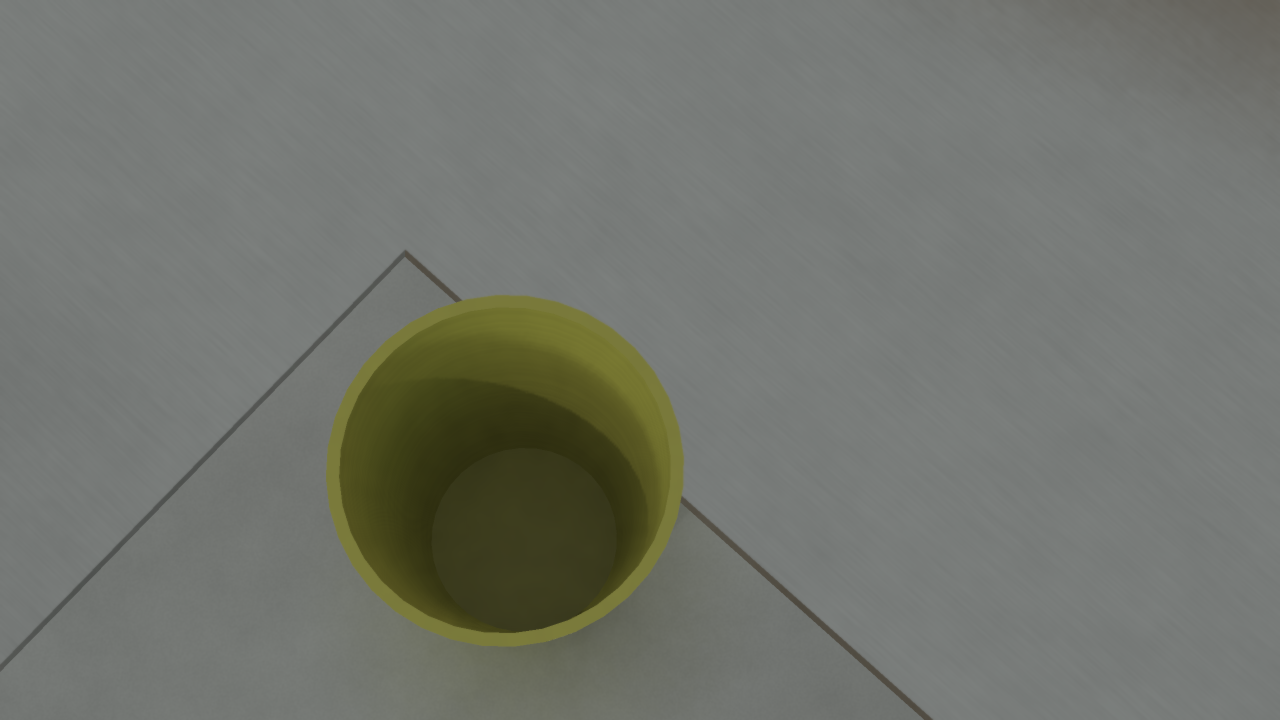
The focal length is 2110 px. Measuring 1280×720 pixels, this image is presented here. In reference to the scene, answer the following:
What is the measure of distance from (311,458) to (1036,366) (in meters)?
0.975

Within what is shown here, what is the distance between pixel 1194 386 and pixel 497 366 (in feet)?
3.456

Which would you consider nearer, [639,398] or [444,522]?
[639,398]

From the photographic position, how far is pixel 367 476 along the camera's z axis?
1.650ft

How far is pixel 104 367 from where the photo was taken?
1479 millimetres

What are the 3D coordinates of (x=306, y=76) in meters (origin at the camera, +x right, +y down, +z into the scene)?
(-0.242, -0.206, 1.532)

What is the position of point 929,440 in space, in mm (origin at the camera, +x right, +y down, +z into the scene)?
(202, 56, 1473)

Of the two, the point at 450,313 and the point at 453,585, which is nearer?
the point at 450,313

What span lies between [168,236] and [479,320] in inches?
41.61

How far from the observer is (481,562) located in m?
0.575

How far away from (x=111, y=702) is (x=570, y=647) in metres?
0.125

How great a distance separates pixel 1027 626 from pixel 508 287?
0.431 meters

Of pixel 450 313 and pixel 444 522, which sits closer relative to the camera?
pixel 450 313

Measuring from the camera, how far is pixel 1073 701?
1.431 m

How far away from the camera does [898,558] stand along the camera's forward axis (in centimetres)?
145.3

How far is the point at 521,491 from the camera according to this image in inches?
22.85

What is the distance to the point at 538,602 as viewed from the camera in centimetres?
57.3

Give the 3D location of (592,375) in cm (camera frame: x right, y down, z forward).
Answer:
(-1.2, 0.4, 51.1)

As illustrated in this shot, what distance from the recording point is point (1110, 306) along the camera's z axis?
1498 millimetres

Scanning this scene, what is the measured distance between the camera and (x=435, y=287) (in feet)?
1.962

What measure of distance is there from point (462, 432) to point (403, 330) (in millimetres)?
77
